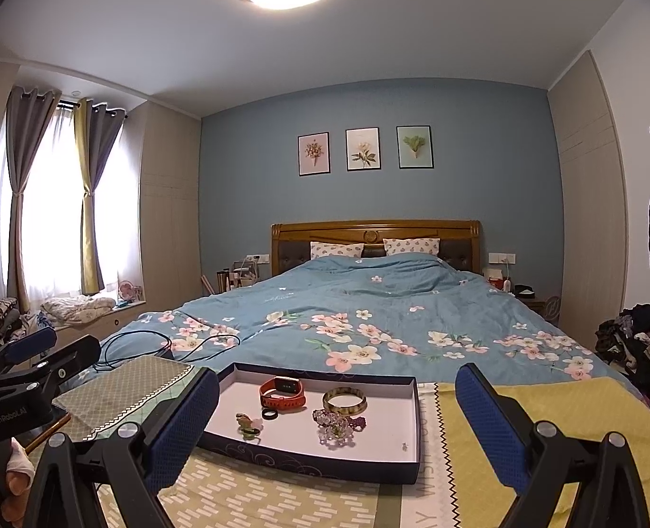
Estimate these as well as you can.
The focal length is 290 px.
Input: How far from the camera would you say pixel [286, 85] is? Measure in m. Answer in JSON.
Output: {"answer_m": 2.43}
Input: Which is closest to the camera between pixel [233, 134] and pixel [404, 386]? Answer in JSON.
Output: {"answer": "pixel [404, 386]"}
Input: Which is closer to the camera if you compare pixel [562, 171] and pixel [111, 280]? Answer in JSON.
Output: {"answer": "pixel [562, 171]"}
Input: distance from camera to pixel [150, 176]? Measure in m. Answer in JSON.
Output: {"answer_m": 2.30}
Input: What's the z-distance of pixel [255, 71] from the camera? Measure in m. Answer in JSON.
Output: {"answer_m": 2.10}
